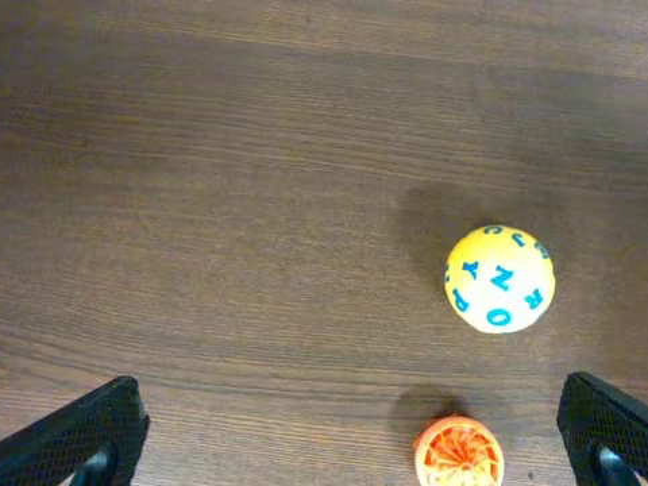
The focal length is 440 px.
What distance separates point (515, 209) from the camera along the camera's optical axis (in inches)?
12.26

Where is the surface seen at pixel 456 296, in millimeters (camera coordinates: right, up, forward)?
(80, -32, 258)

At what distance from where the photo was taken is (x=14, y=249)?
1.083 ft

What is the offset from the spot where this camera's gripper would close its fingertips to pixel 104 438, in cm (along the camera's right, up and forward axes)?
(-4.7, -0.2, -1.1)

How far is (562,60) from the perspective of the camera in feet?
1.108

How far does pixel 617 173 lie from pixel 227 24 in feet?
1.081

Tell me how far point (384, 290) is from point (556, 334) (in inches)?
4.83

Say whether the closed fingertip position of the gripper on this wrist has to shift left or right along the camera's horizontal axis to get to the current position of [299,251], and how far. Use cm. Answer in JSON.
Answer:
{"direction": "left", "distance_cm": 2.3}

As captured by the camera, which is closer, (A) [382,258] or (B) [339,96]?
(A) [382,258]

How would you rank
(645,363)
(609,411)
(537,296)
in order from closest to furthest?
(609,411), (537,296), (645,363)

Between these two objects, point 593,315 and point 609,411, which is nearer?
point 609,411

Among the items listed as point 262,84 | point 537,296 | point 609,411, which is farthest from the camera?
point 262,84

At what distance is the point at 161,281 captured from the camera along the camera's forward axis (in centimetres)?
31.7

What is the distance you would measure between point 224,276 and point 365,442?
0.147 meters

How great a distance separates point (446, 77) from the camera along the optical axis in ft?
1.117

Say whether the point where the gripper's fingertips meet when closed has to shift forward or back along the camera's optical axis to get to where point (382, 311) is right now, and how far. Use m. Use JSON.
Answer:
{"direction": "forward", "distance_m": 0.207}

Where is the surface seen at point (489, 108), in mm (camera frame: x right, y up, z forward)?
(129, 105, 332)

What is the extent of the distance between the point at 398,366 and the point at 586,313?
136mm

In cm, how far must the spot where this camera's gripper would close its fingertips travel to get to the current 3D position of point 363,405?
20.7

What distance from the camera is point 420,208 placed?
0.317m

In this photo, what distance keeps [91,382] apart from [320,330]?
0.157 m

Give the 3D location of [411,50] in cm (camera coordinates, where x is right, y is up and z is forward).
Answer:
(7.0, 15.5, 34.8)

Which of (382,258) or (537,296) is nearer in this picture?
(537,296)

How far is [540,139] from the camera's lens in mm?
323

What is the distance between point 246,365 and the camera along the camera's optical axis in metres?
0.299

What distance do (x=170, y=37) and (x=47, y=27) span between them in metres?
0.102

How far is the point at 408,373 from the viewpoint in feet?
0.953
